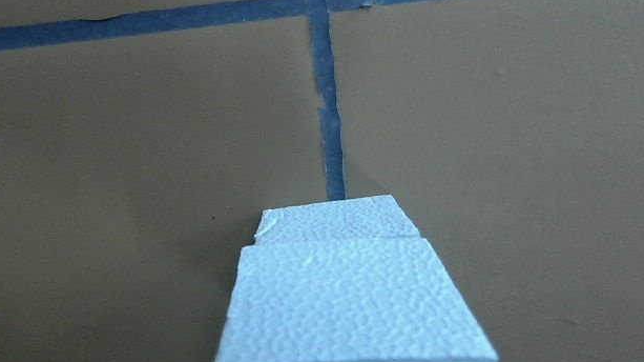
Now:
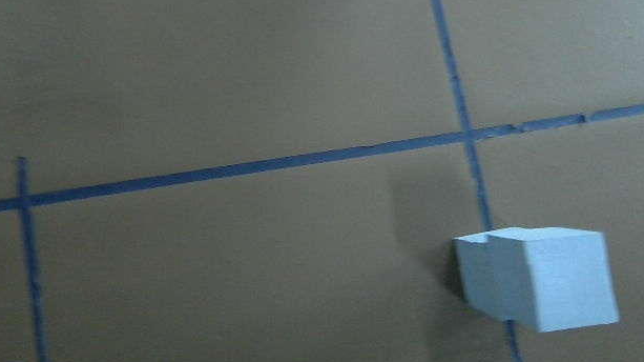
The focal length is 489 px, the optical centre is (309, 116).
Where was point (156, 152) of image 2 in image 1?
out of view
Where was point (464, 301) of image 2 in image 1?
hidden
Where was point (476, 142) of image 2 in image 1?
[332, 16]
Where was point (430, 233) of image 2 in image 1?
[223, 197]
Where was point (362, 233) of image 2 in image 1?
[86, 192]
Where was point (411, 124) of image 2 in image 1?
out of view
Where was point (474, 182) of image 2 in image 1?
[324, 101]
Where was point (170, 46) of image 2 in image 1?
out of view
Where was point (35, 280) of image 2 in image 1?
out of view
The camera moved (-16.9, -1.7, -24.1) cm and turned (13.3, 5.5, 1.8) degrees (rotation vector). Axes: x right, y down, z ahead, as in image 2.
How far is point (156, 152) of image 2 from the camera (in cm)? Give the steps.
Match in image 1: out of view, so can't triangulate
Estimated depth: about 42.6 cm
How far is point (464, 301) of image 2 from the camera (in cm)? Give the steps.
Match in image 1: hidden, so can't triangulate
Estimated depth: about 44.2 cm
